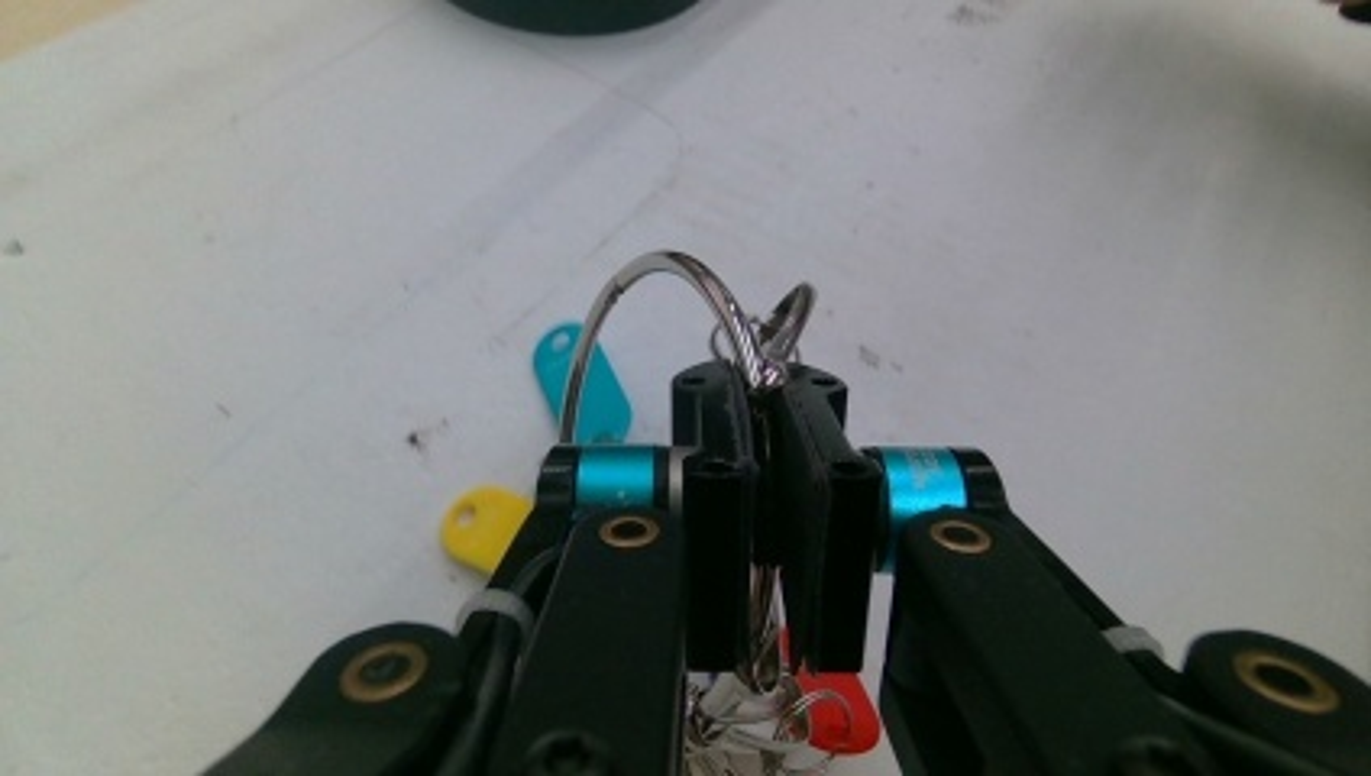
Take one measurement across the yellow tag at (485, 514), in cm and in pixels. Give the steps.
Real span ≈ 2.2 cm
Opposite edges: (458, 561), (501, 489)
Span in the image = √((501 - 458)² + (561 - 489)²) = 84 px
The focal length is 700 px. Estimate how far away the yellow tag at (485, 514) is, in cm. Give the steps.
Depth = focal length · real span / span in the image = 700 · 2.2 / 84 = 18.3 cm
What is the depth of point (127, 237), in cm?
23.4
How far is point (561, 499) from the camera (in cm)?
8.5
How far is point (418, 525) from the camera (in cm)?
19.2
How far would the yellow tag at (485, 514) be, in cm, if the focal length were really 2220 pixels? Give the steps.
Depth = focal length · real span / span in the image = 2220 · 2.2 / 84 = 58.1 cm
